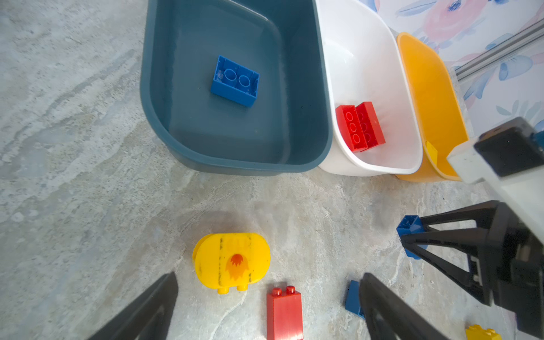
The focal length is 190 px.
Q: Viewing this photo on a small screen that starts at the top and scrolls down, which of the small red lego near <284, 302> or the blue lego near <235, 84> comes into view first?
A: the blue lego
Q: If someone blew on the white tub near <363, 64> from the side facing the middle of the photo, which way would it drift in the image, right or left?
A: right
